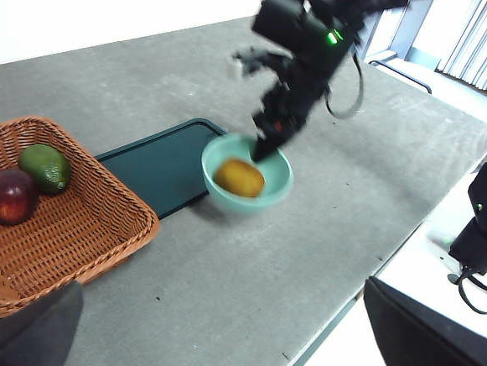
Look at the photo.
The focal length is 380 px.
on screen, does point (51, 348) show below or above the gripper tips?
below
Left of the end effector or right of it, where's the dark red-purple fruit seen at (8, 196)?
left
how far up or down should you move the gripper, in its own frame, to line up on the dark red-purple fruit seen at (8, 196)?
84 mm down
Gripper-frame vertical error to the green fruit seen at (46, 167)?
65 mm down
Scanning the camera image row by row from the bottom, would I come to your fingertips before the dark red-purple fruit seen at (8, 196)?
yes
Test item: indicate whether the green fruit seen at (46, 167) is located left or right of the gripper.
left
